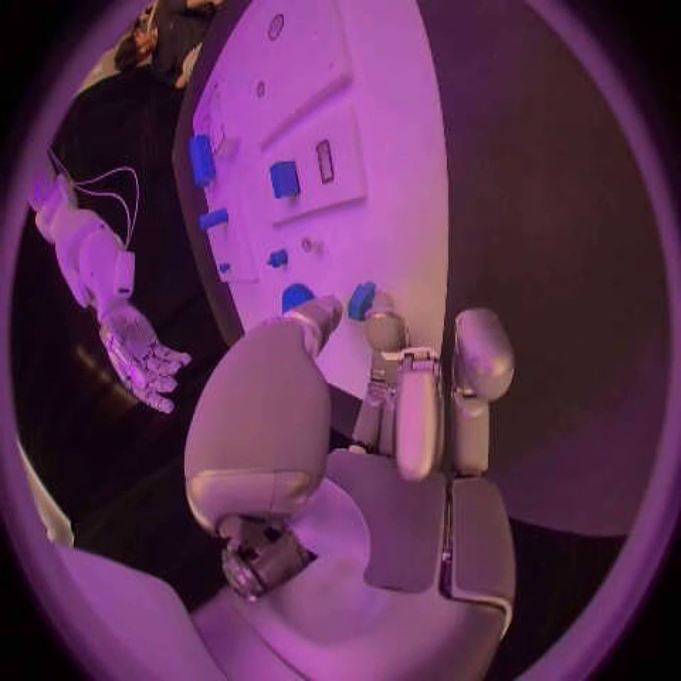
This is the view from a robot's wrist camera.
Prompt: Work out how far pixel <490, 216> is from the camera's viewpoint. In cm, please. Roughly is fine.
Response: 8 centimeters

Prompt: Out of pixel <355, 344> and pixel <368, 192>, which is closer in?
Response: pixel <368, 192>

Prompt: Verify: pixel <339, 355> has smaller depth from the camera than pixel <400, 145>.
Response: no

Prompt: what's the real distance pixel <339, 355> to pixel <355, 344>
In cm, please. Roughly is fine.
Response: 3 centimeters

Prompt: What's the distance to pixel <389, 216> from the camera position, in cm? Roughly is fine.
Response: 11 centimeters

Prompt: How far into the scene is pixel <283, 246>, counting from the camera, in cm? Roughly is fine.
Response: 19 centimeters

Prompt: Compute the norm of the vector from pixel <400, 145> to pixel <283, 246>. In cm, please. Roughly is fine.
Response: 14 centimeters

